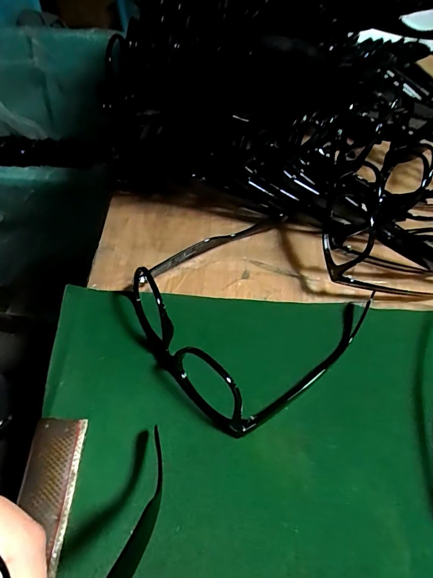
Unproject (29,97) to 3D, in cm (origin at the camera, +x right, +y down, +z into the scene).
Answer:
(-45.7, -46.6, 93.4)

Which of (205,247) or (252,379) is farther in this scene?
(205,247)

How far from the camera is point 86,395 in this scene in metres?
0.28

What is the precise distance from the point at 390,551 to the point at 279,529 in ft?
0.21

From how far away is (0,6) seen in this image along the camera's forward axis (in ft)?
3.66

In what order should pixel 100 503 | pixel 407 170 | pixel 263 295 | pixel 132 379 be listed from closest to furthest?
pixel 100 503
pixel 132 379
pixel 263 295
pixel 407 170

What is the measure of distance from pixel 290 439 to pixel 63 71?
0.89 metres

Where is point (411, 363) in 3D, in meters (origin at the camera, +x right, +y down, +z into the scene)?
(0.147, 0.056, 0.290)

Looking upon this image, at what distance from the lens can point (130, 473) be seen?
24.8 cm

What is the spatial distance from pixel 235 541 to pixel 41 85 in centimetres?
99.4

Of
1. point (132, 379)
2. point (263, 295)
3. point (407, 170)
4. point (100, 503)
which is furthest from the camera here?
point (407, 170)

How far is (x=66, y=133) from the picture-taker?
98.2cm

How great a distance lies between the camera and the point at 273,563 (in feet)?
0.72

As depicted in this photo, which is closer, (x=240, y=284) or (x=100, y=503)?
(x=100, y=503)

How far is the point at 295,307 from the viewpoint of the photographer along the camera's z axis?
12.51 inches

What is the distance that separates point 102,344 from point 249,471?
0.14 m

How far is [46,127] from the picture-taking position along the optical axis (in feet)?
3.27

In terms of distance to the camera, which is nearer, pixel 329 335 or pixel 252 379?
pixel 252 379

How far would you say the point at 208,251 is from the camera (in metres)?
0.35

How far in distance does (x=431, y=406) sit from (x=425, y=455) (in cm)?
3.6

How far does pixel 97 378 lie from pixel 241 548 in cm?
14.5

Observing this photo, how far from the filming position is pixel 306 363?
28.6cm

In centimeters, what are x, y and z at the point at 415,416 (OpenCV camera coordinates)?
(14.0, 8.9, 26.8)
